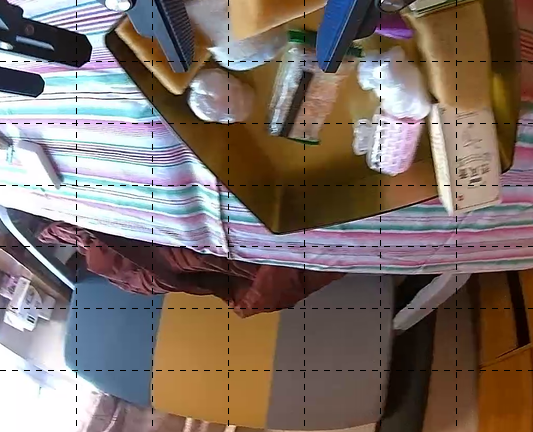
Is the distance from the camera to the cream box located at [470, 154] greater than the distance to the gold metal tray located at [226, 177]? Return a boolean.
false
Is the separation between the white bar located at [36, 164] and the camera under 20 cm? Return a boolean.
false
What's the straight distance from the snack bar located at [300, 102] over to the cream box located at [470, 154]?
about 14.9 cm
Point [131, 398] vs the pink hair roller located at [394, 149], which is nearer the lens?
the pink hair roller located at [394, 149]
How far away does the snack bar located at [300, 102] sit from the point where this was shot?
about 24.9 cm
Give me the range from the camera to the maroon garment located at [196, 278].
about 67.0 cm
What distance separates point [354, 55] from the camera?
about 21.3 cm
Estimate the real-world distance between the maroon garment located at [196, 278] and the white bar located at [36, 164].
about 39.6 cm
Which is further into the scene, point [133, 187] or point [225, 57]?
point [133, 187]
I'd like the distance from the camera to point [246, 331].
about 97.3 cm
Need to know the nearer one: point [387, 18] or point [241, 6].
point [241, 6]
